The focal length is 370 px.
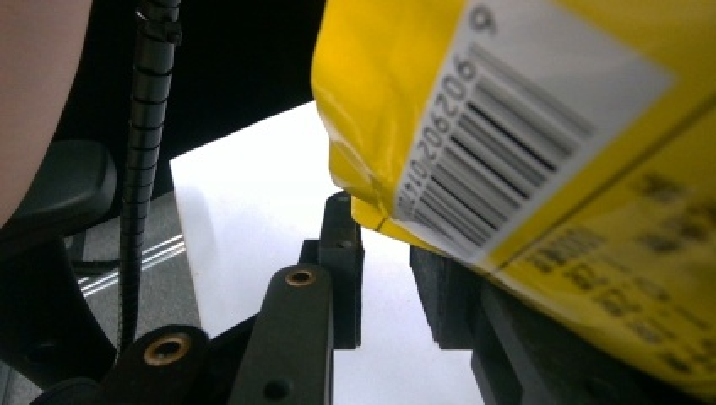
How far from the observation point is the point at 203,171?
348 mm

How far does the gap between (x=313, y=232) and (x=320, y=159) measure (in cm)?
8.2

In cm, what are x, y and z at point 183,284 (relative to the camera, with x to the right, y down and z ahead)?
(-52.3, 24.7, 109.8)

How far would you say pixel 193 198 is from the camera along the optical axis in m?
0.324

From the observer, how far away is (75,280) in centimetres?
29.6

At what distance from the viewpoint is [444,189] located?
2.83 inches

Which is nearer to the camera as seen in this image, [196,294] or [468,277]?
[468,277]

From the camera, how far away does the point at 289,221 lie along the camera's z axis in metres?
0.285

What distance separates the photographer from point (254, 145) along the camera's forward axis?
0.359m

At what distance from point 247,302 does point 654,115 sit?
24.1 centimetres

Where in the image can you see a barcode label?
[515, 127]

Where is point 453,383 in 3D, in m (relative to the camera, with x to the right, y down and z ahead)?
(0.050, 0.094, 0.189)

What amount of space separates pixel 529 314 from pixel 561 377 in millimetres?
13

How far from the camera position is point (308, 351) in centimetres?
5.7

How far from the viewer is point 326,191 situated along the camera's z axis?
0.300 m

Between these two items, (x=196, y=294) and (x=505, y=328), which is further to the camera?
(x=196, y=294)

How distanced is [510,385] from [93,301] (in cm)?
133.0

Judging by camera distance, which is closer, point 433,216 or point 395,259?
point 433,216
